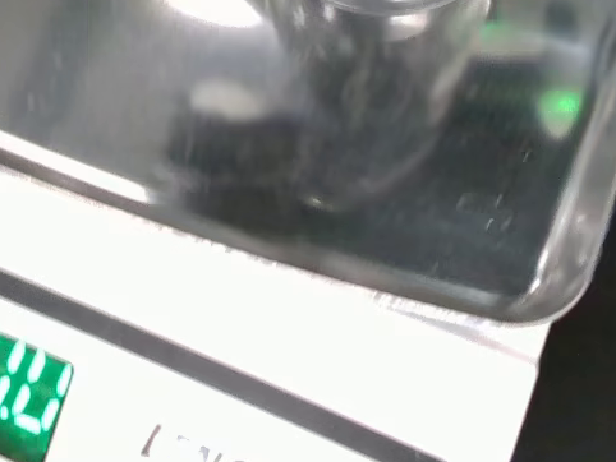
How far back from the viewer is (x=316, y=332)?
155 mm

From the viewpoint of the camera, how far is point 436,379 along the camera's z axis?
0.150 metres

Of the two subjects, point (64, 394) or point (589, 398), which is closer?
point (64, 394)

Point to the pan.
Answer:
(598,225)

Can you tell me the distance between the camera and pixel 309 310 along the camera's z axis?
15.6 centimetres

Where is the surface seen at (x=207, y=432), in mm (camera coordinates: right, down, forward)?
(-20, 39, 154)

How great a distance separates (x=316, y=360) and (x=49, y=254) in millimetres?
61

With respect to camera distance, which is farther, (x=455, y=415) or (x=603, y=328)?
(x=603, y=328)

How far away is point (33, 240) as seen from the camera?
16.5 cm

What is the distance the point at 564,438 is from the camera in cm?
19.5

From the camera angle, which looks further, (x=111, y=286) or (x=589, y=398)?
(x=589, y=398)

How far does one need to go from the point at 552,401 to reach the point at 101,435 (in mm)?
110

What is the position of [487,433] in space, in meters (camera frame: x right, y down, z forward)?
(0.033, 0.037, 0.146)

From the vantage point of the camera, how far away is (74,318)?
160 mm

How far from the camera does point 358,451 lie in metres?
0.148

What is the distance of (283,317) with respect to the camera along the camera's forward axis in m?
0.156
